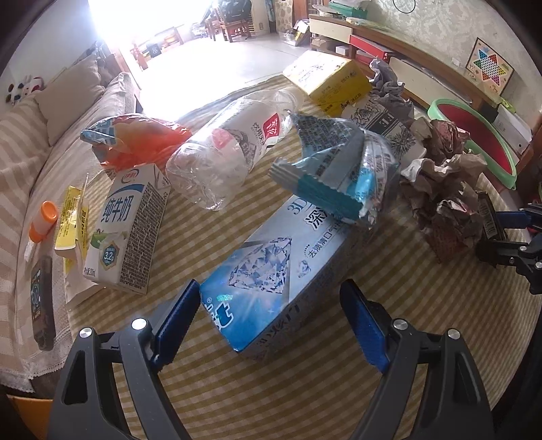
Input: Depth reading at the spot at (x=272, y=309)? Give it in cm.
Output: 9.3 cm
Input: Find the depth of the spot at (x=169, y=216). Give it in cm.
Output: 17.6 cm
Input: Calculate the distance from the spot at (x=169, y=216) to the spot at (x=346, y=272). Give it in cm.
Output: 15.7 cm
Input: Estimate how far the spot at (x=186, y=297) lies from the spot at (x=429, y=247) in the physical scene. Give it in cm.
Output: 17.9 cm
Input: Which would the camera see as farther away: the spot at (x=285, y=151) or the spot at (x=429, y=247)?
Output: the spot at (x=285, y=151)
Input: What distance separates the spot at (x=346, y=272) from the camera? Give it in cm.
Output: 13.6 cm
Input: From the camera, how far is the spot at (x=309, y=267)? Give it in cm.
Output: 10.0 cm
